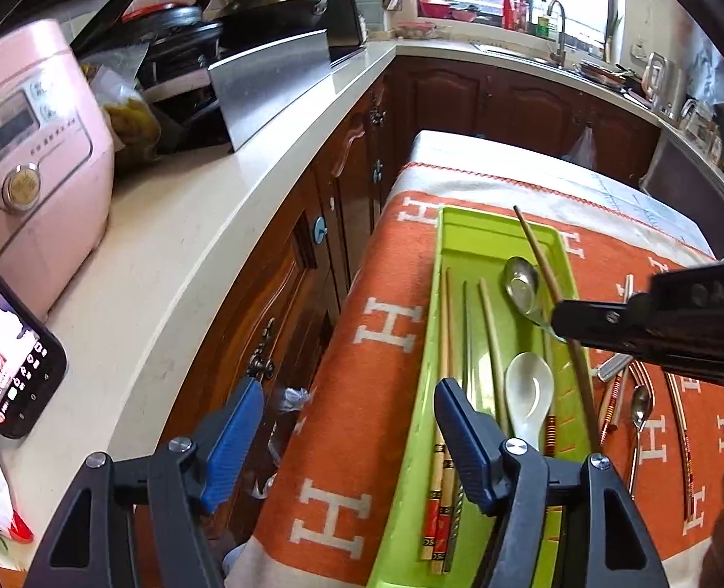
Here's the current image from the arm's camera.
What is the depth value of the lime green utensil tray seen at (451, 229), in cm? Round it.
Close to 27 centimetres.
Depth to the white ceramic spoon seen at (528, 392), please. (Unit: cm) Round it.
The white ceramic spoon seen at (528, 392) sits about 19 centimetres away.
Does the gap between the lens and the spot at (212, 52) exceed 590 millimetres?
No.
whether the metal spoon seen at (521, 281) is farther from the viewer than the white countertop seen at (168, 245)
Yes.
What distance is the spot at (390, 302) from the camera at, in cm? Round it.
26 centimetres or so.
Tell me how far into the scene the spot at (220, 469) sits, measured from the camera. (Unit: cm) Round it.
Its depth is about 7 centimetres.
